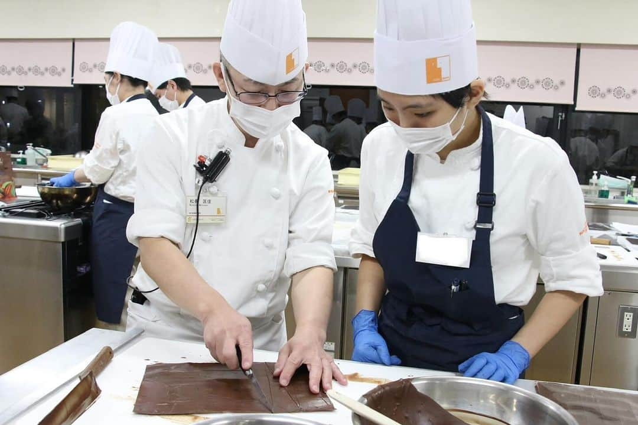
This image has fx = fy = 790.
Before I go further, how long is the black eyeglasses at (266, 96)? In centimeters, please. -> ~15 centimeters
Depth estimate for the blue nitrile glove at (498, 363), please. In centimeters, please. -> ~151 centimeters
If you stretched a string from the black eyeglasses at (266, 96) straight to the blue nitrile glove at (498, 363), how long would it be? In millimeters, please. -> ~709 millimeters
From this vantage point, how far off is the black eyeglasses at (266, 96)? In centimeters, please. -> ~164 centimeters
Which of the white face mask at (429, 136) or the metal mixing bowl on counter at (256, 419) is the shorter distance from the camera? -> The metal mixing bowl on counter
